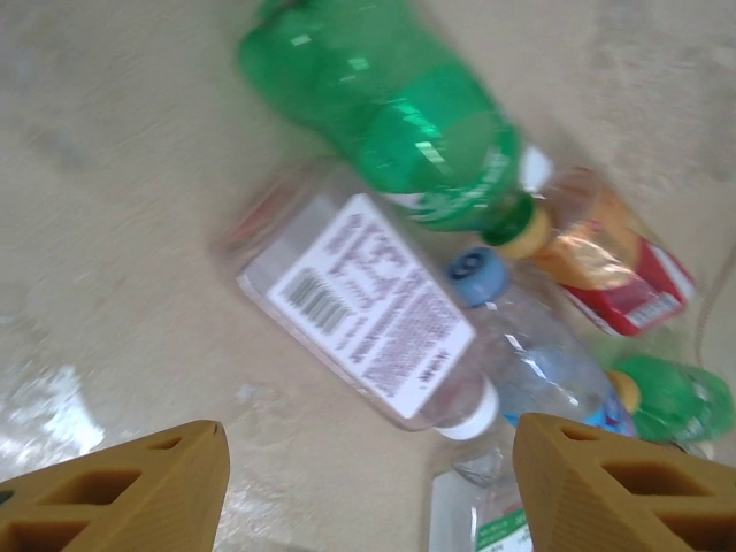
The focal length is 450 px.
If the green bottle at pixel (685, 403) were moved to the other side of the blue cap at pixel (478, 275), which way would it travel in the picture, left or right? left
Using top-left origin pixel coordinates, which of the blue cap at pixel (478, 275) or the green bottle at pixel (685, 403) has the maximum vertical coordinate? the green bottle
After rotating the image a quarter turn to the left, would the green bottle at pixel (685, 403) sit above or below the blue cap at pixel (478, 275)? above
